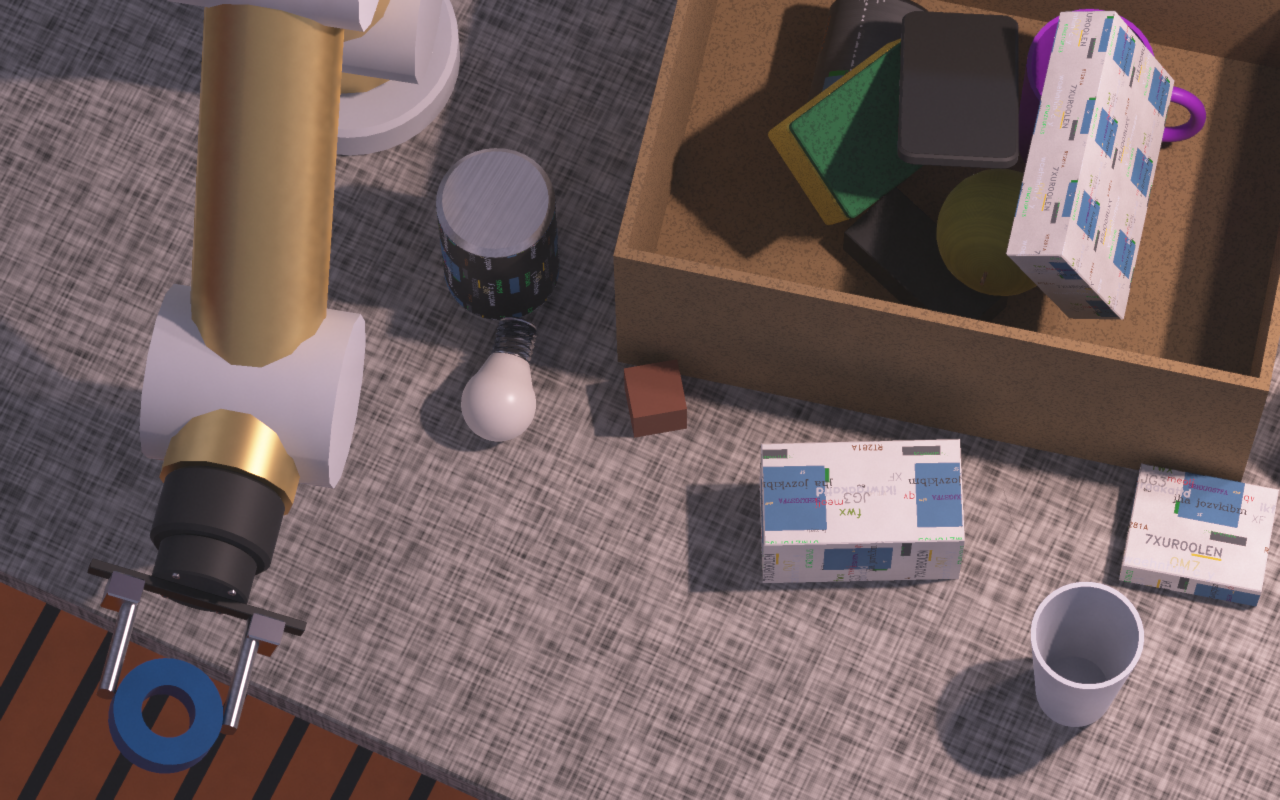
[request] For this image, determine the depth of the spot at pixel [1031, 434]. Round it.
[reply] 10 feet.
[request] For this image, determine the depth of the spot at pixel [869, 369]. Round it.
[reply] 10 feet.
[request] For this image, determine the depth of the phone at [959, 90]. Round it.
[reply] 10 feet.
